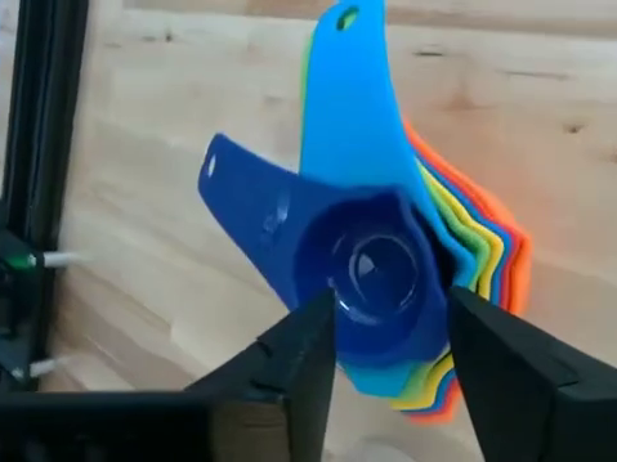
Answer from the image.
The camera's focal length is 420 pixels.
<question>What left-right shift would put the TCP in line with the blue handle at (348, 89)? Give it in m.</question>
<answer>0.014 metres left or so.</answer>
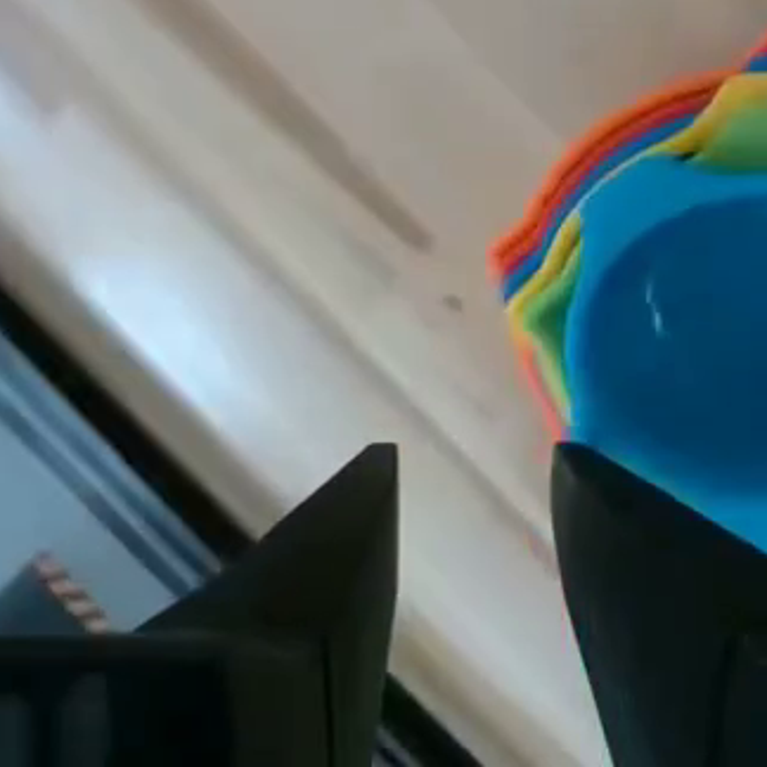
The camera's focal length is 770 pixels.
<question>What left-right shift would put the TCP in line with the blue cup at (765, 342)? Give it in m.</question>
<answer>0.054 metres right or so.</answer>
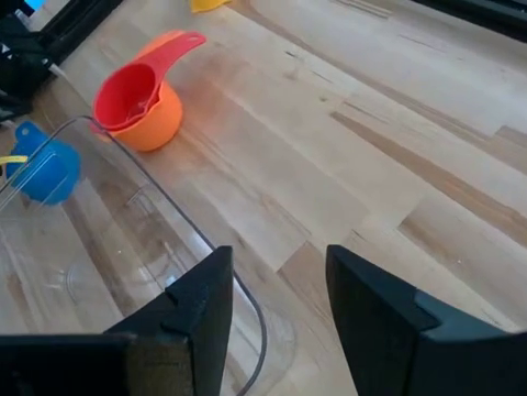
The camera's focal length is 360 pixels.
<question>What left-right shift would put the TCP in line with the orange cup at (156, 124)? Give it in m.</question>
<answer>0.107 metres left or so.</answer>
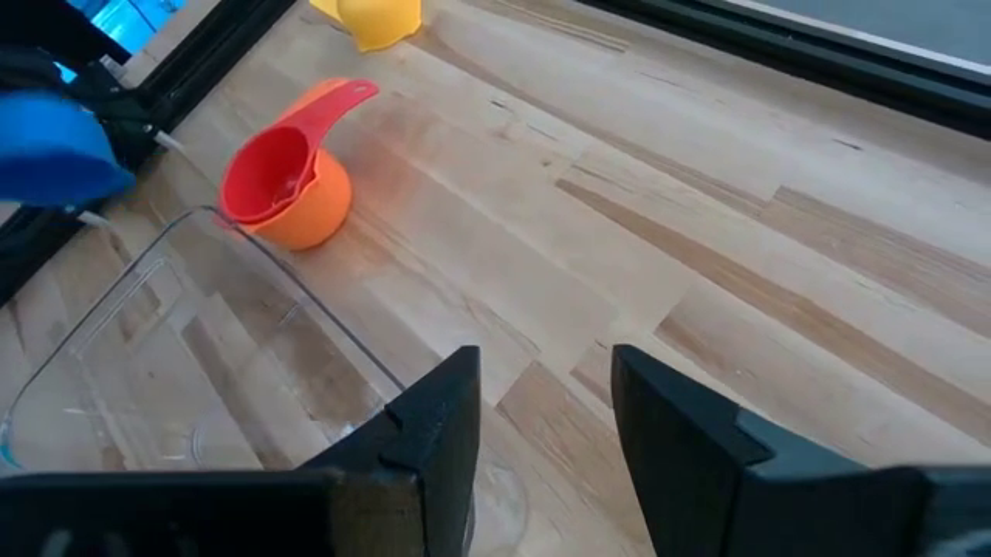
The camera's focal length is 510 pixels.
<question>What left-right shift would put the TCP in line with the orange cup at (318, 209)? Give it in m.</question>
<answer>0.146 metres left or so.</answer>
